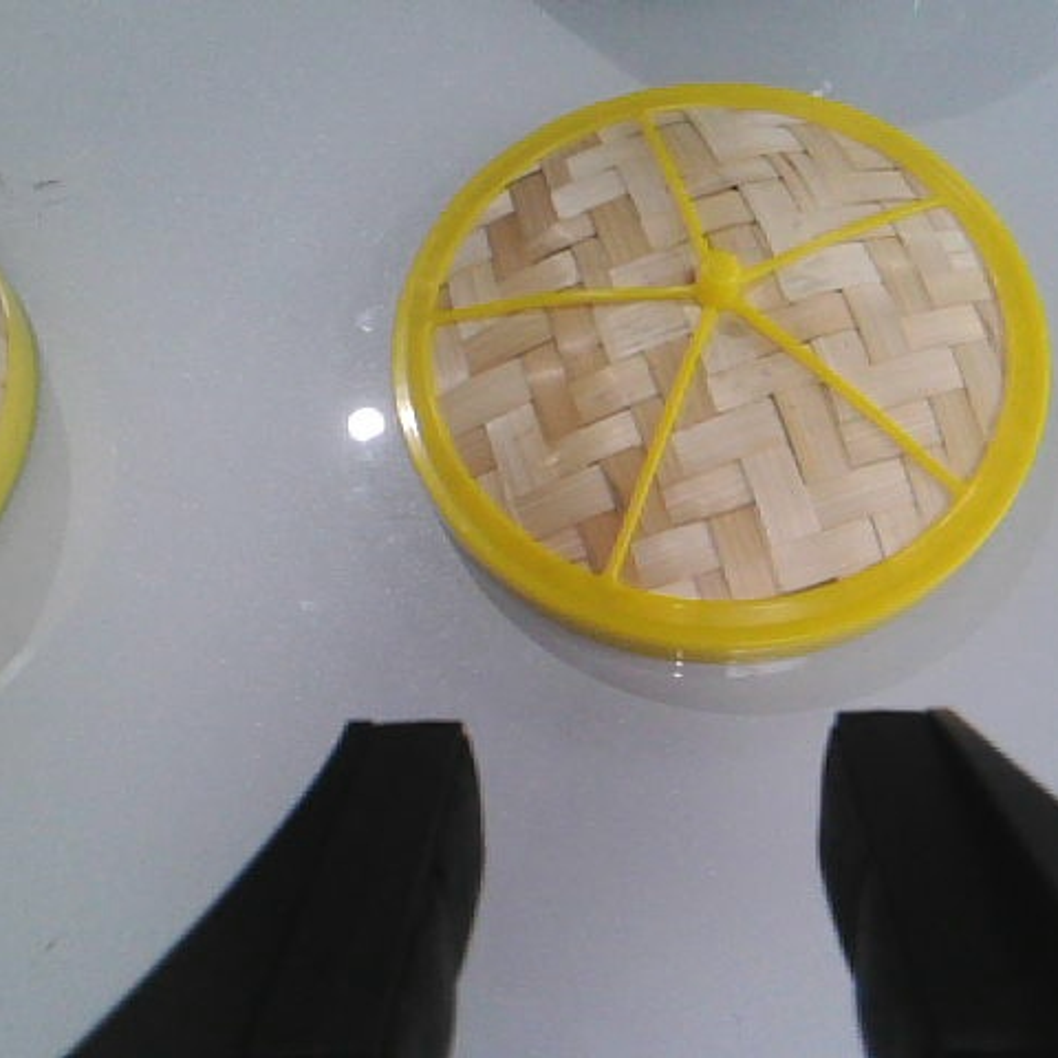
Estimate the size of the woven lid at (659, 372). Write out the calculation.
Physical size ≈ 21.5 cm
Opposite edges: (395, 372), (1045, 372)
Size in pixels = 1045 − 395 = 650 px
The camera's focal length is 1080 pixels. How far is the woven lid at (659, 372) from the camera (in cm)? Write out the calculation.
Depth = focal length × physical size ÷ size in pixels = 1080 × 21.5 ÷ 650 = 35.7 cm
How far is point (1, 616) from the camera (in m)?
0.350
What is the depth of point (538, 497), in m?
0.339
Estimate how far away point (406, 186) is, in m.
0.423
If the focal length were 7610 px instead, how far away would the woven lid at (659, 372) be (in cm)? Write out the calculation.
Depth = focal length × physical size ÷ size in pixels = 7610 × 21.5 ÷ 650 = 251.7 cm
